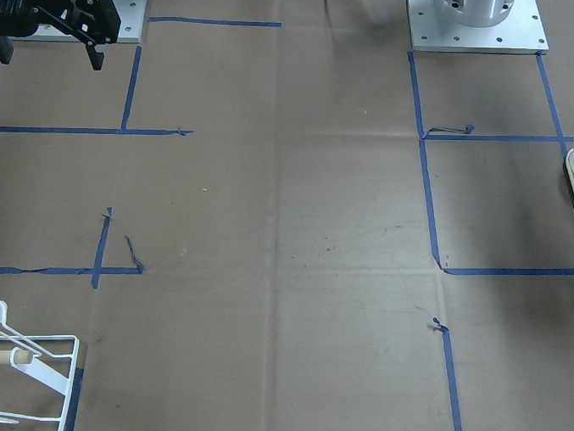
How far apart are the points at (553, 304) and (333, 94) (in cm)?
48.3
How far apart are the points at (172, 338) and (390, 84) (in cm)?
55.5
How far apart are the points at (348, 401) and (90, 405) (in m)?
0.330
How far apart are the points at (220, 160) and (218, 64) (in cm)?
19.8
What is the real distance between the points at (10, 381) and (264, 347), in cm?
32.8
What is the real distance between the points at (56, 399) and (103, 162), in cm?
35.8
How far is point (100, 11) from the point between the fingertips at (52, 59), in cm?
11.0
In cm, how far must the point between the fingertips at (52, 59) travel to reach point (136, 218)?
32.7
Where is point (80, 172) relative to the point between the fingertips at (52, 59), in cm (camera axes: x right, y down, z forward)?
-9.6, 11.1, 30.7
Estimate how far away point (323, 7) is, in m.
1.118
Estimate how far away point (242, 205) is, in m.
0.902
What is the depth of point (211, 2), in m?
1.108
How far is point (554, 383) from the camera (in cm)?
79.4
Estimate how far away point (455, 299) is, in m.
0.844
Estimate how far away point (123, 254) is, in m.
0.857
